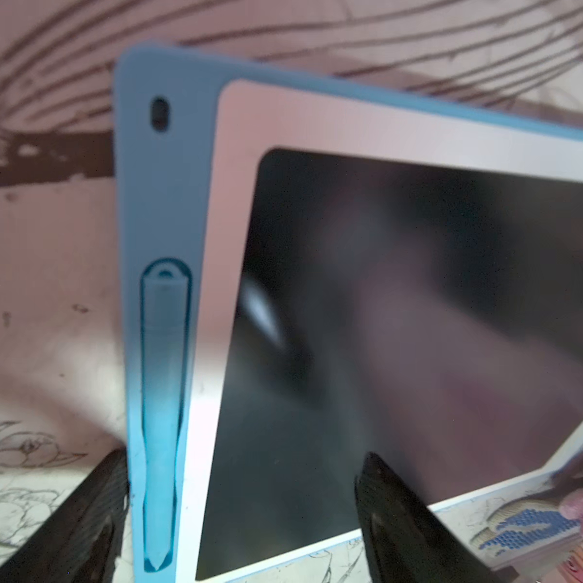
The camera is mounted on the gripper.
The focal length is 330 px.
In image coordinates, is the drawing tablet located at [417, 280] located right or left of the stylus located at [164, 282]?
Right.
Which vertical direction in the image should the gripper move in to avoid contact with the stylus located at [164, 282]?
Down.
